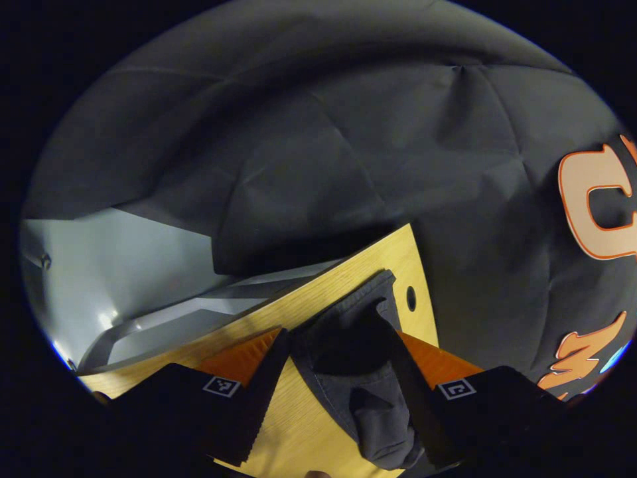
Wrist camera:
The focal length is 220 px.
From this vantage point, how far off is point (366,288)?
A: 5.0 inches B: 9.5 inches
B
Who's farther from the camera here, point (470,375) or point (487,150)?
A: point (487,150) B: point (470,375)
A
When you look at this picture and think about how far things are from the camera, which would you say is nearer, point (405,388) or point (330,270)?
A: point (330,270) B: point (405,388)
B
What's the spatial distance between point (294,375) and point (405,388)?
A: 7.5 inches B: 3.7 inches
B
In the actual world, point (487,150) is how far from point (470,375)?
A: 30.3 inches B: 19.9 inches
B
